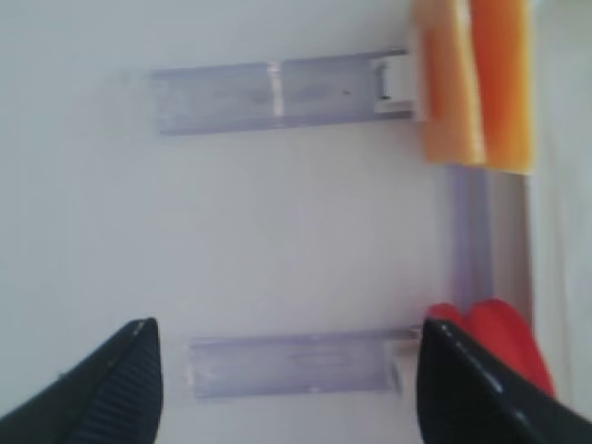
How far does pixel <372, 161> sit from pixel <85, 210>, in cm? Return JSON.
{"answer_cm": 16.1}

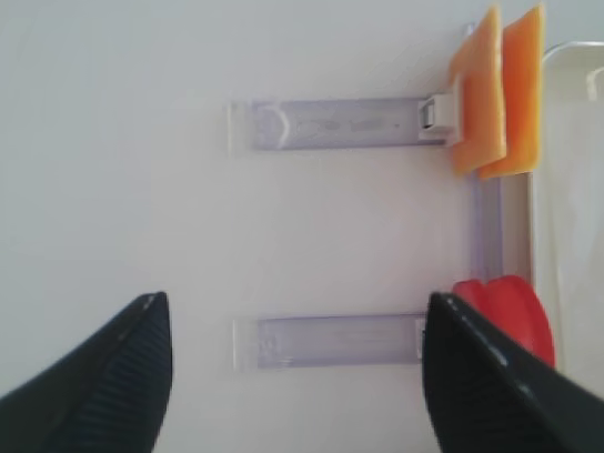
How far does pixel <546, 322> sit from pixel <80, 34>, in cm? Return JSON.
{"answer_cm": 35.9}

